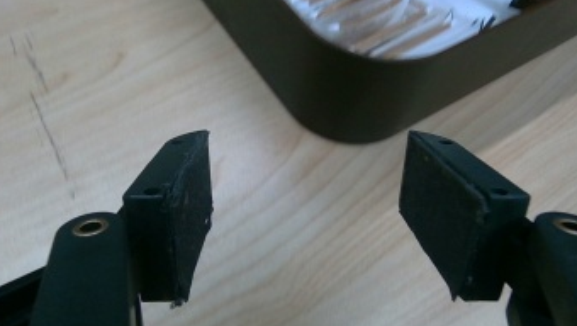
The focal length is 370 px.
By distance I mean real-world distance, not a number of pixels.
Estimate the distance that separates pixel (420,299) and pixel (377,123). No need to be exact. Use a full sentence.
The 3D distance between pixel (420,299) and pixel (377,123) comes to 8 cm.
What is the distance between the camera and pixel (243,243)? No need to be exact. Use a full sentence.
The photo places pixel (243,243) at a depth of 17 cm.
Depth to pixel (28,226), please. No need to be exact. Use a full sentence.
Measured from the camera, pixel (28,226) is 17 cm away.
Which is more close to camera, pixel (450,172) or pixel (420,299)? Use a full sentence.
Of pixel (450,172) and pixel (420,299), the shallower in depth is pixel (450,172).
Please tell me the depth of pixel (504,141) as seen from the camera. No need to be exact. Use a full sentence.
From the look of it, pixel (504,141) is 21 cm from the camera.
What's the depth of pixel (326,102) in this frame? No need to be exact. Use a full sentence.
From the viewpoint of this photo, pixel (326,102) is 18 cm away.
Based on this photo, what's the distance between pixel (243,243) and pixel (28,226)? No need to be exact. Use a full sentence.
The distance of pixel (243,243) from pixel (28,226) is about 10 cm.
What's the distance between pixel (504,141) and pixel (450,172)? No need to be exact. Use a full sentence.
The straight-line distance between pixel (504,141) and pixel (450,172) is 15 cm.
